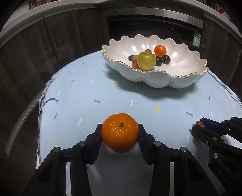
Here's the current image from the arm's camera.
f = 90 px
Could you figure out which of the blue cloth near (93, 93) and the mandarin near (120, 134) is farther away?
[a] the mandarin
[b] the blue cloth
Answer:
b
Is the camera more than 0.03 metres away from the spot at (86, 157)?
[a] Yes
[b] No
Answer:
a
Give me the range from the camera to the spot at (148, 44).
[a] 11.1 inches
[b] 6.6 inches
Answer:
a
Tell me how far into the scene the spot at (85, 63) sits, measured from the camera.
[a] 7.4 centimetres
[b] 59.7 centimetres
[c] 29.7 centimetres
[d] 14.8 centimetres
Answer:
c
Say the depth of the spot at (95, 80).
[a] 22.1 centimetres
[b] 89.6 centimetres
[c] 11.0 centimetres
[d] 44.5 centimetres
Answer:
a
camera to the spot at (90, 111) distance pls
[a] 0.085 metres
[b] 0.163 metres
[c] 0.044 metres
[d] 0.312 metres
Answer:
b
